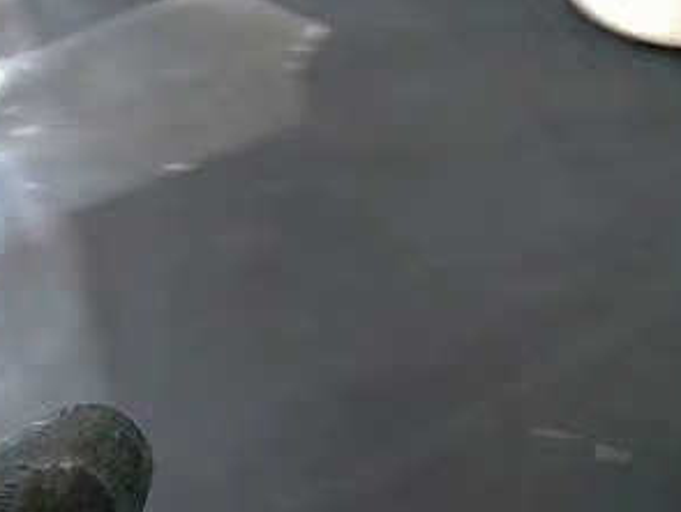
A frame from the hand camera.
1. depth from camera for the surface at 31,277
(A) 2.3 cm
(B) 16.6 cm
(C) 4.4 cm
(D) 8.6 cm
B
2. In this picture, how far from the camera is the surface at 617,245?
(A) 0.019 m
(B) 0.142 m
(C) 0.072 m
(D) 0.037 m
B
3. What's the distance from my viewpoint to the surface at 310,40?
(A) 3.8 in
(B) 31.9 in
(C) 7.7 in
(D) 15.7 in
C
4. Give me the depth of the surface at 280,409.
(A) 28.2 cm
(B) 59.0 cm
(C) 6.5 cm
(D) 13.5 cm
D
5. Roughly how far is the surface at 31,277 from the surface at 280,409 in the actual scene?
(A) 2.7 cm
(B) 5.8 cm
B
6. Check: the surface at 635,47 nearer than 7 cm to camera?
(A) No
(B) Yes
A
